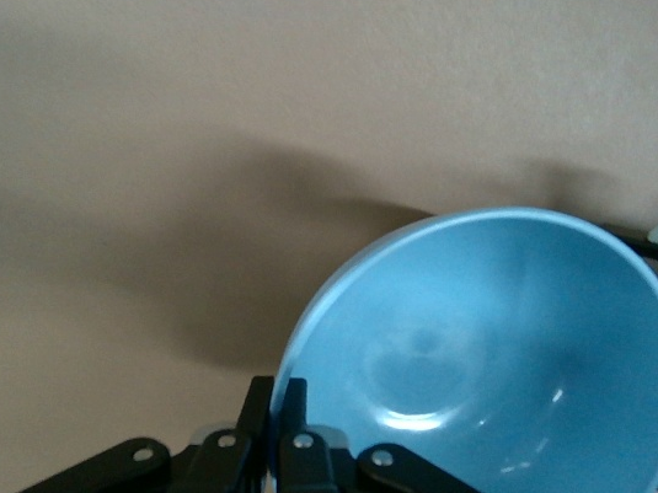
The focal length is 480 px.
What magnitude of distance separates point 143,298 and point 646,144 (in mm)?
294

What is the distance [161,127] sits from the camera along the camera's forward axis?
0.765 feet

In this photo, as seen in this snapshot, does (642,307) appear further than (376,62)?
No

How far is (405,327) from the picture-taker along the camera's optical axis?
0.627 ft

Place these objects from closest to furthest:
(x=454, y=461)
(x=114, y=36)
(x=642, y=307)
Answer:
(x=642, y=307) < (x=454, y=461) < (x=114, y=36)

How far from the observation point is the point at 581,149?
0.266m

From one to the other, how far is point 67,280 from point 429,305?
19.7 centimetres

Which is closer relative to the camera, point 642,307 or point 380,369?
point 642,307

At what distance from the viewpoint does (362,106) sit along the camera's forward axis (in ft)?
0.794

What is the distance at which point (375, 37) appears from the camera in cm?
23.1

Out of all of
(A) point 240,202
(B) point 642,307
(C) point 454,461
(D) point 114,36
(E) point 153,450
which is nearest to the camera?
(E) point 153,450

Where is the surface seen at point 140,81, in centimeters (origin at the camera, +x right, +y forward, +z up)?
(-9.1, 22.4, 7.9)

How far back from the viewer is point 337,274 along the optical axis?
0.144 m

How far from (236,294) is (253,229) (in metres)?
0.041

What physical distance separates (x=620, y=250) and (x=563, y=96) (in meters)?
0.142

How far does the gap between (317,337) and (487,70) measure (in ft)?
0.539

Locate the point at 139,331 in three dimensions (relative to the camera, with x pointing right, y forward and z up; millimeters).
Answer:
(-111, 273, -50)

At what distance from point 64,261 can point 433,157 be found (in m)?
0.207

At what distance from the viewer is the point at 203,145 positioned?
239 mm

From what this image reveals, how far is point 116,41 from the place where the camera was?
0.216 meters

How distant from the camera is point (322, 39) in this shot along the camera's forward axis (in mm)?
228

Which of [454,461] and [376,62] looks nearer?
[454,461]

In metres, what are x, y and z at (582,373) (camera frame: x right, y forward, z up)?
(0.093, 0.179, -0.047)
